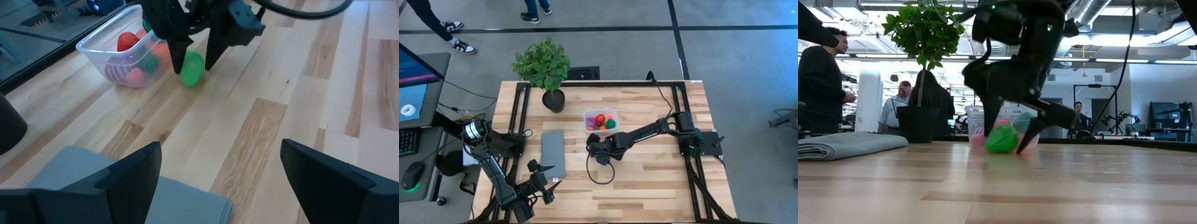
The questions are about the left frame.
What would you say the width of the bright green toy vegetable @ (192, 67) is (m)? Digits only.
0.037

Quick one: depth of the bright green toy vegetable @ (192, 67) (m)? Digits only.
0.338

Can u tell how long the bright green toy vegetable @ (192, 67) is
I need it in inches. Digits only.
2.5

